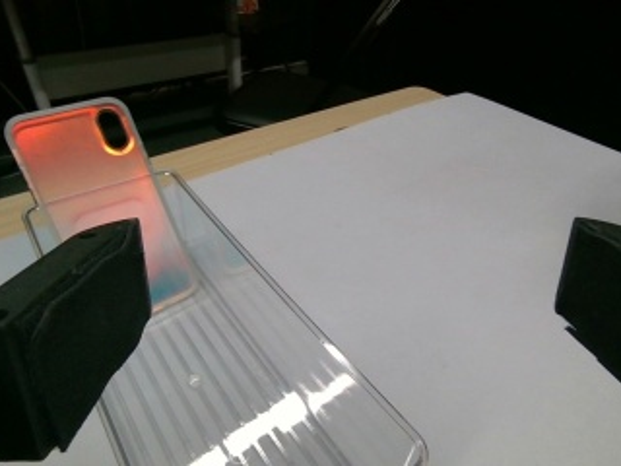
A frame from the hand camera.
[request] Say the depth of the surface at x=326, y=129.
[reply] About 592 mm.
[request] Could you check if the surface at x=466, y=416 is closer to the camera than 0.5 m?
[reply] Yes.
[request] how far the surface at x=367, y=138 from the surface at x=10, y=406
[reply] About 505 mm.
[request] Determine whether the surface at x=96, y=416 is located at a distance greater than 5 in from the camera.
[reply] Yes.
